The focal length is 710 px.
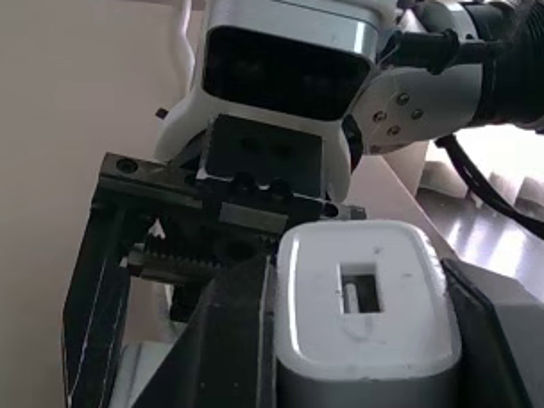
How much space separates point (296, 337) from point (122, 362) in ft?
0.326

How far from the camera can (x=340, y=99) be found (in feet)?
0.631

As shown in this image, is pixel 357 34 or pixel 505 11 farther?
pixel 505 11

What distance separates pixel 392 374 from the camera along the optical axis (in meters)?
0.077

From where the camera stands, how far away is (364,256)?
9.5 centimetres

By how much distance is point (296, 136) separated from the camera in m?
0.213

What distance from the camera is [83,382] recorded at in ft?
0.540

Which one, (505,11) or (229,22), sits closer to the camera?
(229,22)

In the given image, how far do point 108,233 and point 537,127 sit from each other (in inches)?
8.87

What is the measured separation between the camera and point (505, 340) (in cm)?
7.3

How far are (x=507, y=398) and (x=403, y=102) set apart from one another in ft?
0.809

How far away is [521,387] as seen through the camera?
0.067 meters

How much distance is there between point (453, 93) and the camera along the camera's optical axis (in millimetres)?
309

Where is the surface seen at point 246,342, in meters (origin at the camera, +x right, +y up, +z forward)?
(-0.003, -0.015, 0.077)

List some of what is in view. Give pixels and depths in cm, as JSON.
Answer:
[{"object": "white charger", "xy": [367, 407], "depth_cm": 7.8}]

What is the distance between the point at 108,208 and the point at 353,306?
0.137m

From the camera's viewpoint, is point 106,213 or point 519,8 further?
point 519,8

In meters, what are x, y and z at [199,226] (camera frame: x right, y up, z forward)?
(-0.022, -0.007, 0.212)
